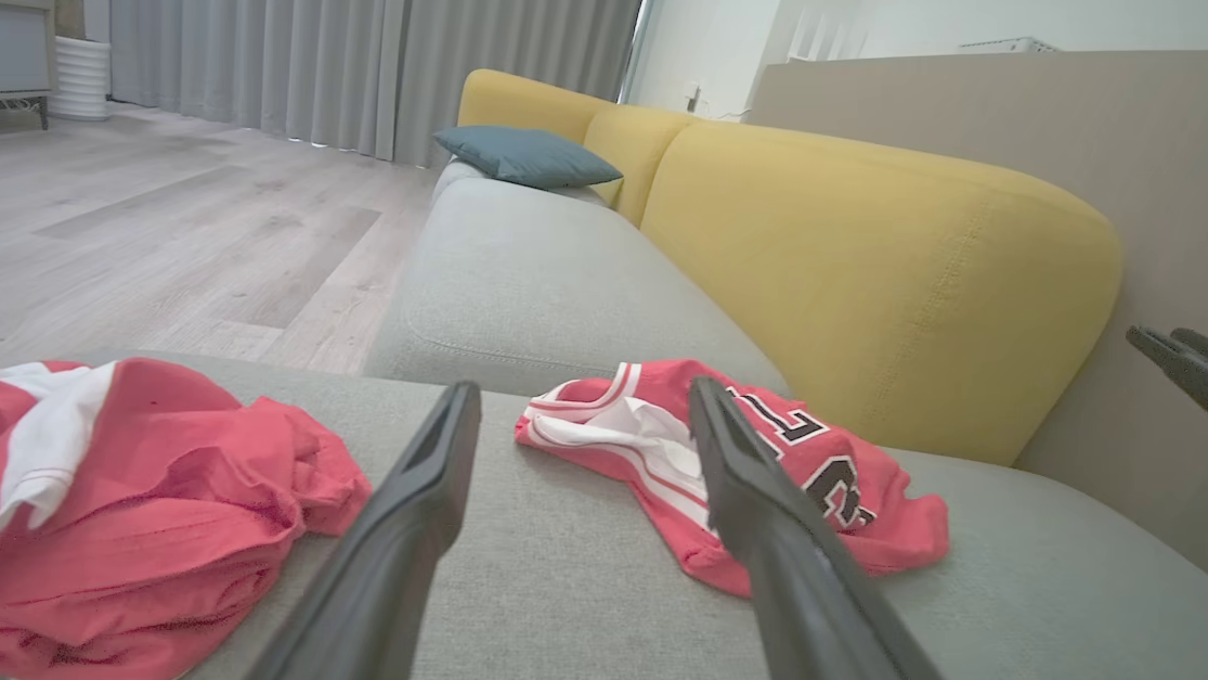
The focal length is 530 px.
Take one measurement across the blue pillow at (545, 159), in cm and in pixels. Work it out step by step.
True size ≈ 64.3 cm
Opposite edges: (435, 138), (622, 175)
Size in pixels = √((622 - 435)² + (175 - 138)²) = 191 px
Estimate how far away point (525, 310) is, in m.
0.669
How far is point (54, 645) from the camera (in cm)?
17.4
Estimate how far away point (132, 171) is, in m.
1.910
